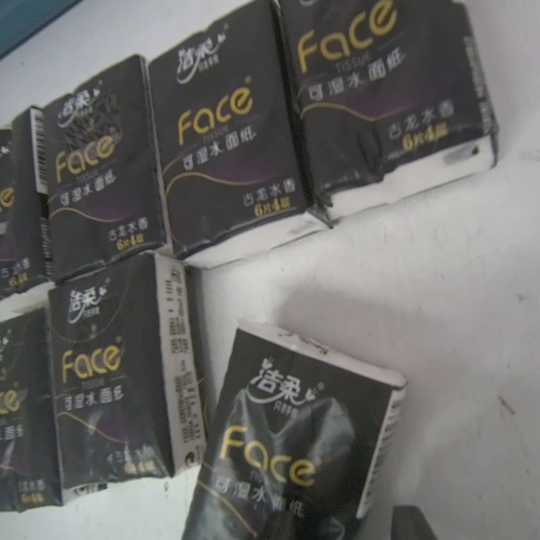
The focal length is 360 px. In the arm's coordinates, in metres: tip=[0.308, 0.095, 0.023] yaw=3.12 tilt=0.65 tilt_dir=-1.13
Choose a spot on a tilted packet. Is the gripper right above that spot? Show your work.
Tilted packet: at (297, 425)
Spot straight below the gripper: (319, 520)
Offset right in the image ≈ -0.001 m
Offset up in the image ≈ 0.025 m
Image right, in the arm's axes = (cos(yaw), sin(yaw)) = (cos(3.12), sin(3.12)) = (-1.000, 0.022)
Image up, in the arm's axes = (-sin(yaw), cos(yaw)) = (-0.022, -1.000)
Move = offset right × image right + offset up × image up = -0.001 × (-1.000, 0.022) + 0.025 × (-0.022, -1.000) = (0.000, -0.025) m
Target = tip + move = (0.308, 0.095) + (0.000, -0.025) = (0.308, 0.070) m
Length of the move = √(0.000² + (-0.025)²) = 0.025 m
Lined up (within 0.02 m)? 0.025 ≥ 0.02, so no
